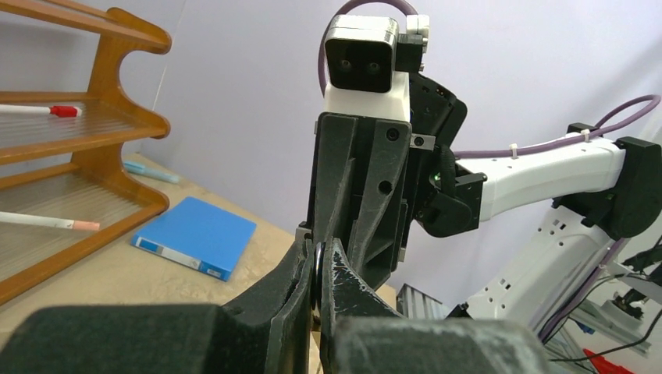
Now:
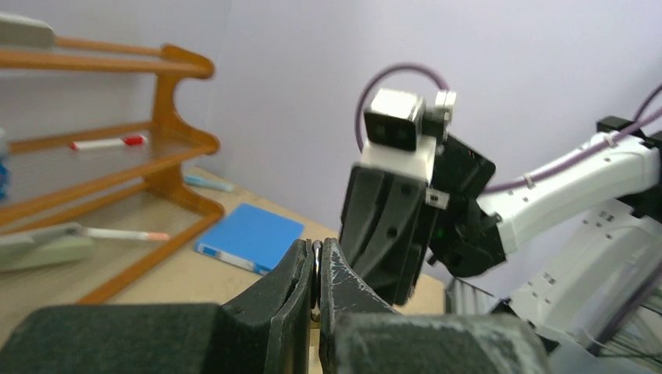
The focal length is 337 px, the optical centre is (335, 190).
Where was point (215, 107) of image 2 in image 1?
[165, 89]
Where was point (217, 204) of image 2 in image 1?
[161, 194]
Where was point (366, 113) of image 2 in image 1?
moved
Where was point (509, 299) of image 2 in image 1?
[466, 305]
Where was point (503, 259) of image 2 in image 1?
moved
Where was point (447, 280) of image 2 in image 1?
[399, 286]
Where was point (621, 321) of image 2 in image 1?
[554, 328]
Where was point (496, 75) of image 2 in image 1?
[460, 87]
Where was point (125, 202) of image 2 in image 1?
[45, 184]
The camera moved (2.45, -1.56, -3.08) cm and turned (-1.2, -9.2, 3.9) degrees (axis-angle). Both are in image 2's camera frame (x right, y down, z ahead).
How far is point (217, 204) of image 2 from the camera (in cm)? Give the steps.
Match in image 1: (161, 194)
Lens distortion: small
Without the rotation = (161, 194) rotated by (1.2, 9.2, -3.9) degrees = (225, 196)
Parallax in x = 225 - 217 = 8 px, too small to triangulate
Depth by eye ≈ 68.7 cm
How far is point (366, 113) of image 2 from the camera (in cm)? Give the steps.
Match in image 1: it moved, so can't triangulate
Depth by eye ≈ 24.3 cm
